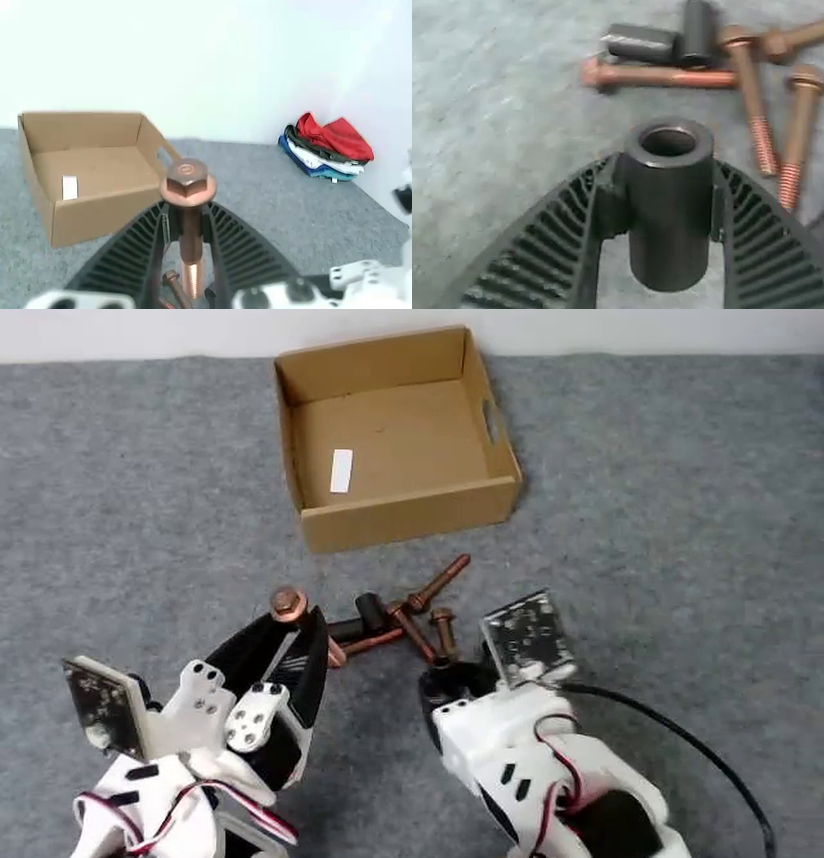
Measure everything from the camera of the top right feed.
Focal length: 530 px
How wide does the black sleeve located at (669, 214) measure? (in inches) 0.7 inches
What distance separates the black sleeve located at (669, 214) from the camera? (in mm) Maybe 118 millimetres.
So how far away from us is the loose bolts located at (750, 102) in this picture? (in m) Looks like 0.250 metres.
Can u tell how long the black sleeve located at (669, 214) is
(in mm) I'd say 43 millimetres.
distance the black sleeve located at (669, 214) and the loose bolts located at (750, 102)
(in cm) approx 13.6 centimetres
